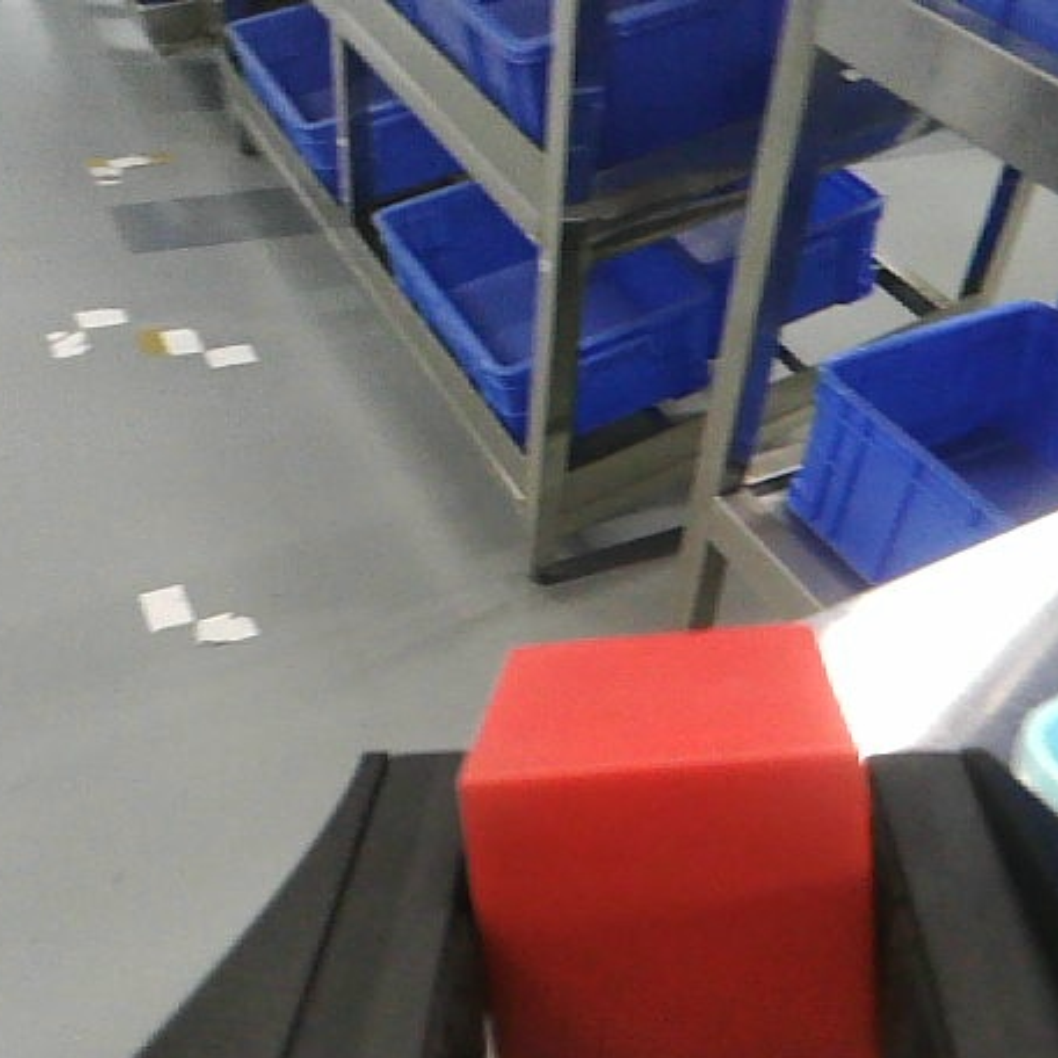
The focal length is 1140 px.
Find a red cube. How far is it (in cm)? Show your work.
Position in the image: (662, 787)
Edge pixels: (472, 888), (870, 857)
Span in pixels = √((870 - 472)² + (888 - 857)²) = 399 px
True span ≈ 3.3 cm
Distance = focal length × true span / span in pixels = 1140 × 3.3 / 399 = 9.4 cm
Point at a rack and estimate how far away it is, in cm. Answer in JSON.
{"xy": [585, 214], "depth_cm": 114.0}
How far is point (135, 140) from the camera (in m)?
2.14
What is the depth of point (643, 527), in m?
1.59
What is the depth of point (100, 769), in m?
1.17
